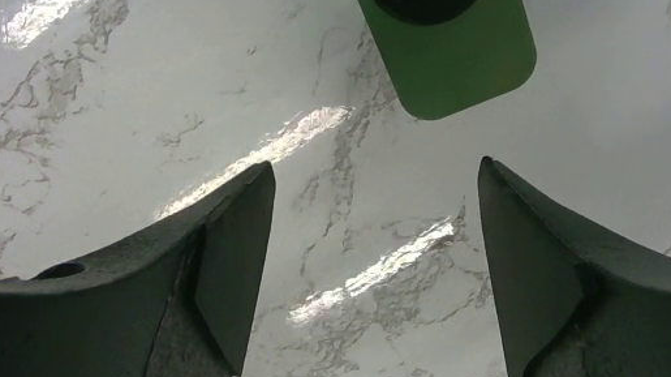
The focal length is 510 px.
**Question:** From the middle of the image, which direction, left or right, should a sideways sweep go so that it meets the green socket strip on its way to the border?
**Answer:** right

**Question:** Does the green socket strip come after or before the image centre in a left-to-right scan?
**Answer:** after

